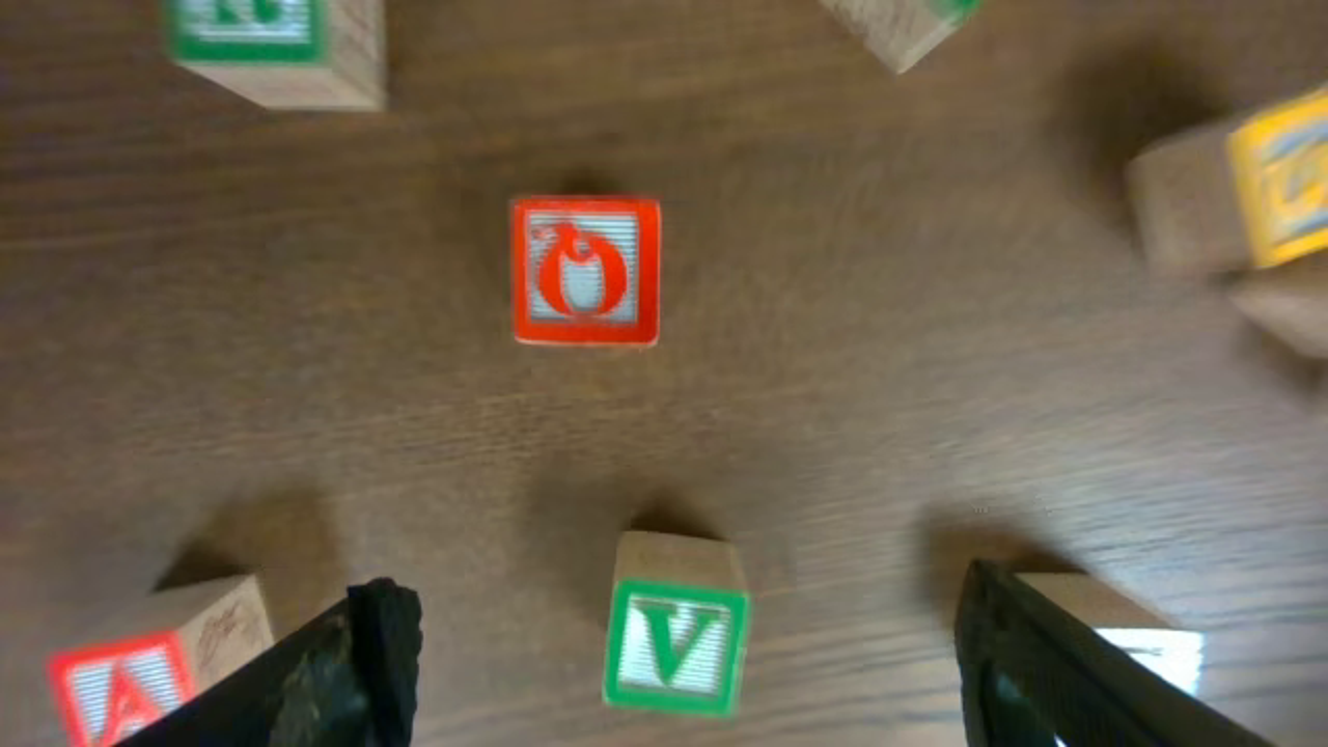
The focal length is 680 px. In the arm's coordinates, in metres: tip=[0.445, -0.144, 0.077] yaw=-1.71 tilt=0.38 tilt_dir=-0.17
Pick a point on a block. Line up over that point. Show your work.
Block: at (679, 619)
Going straight down, the gripper lands at: (659, 474)
Offset right in the picture ~ 0.005 m
Offset up in the picture ~ -0.027 m
Picture right, in the arm's axes = (cos(yaw), sin(yaw)) = (cos(-1.71), sin(-1.71)) = (-0.139, -0.990)
Picture up, in the arm's axes = (-sin(yaw), cos(yaw)) = (0.990, -0.139)
Move = offset right * picture right + offset up * picture up = 0.005 * (-0.139, -0.990) + (-0.027) * (0.990, -0.139) = (-0.027, -0.001) m
Target = tip + move = (0.445, -0.144) + (-0.027, -0.001) = (0.418, -0.145) m
Distance to move = sqrt((-0.027)**2 + (-0.001)**2) = 0.027 m
Lined up before moving (within 0.02 m)? 0.027 >= 0.02, so no
